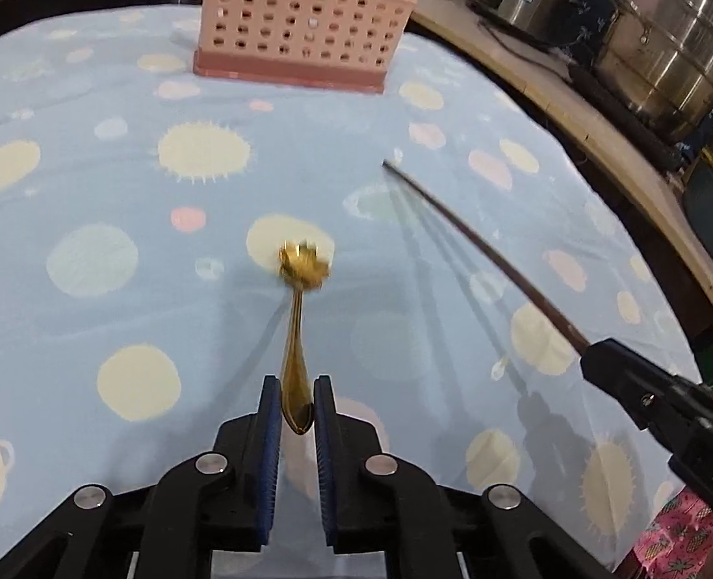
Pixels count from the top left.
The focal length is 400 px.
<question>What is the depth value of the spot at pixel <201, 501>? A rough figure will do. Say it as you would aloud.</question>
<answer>six centimetres</answer>
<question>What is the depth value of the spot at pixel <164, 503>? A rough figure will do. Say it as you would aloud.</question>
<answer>six centimetres</answer>
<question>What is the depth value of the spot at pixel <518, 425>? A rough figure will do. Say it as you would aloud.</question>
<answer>twenty centimetres</answer>
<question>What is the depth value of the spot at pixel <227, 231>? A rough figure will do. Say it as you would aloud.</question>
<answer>twenty centimetres</answer>
